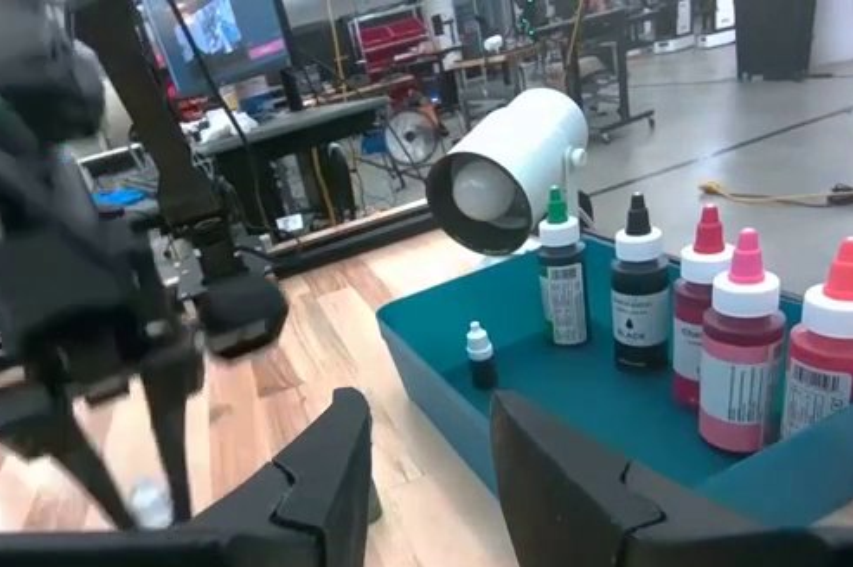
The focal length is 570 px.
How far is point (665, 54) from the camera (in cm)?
518.3
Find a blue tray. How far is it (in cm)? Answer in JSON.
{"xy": [788, 484], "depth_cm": 23.7}
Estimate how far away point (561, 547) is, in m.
0.074
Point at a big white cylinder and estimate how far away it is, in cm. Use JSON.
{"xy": [516, 156], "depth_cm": 49.2}
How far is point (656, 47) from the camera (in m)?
5.147
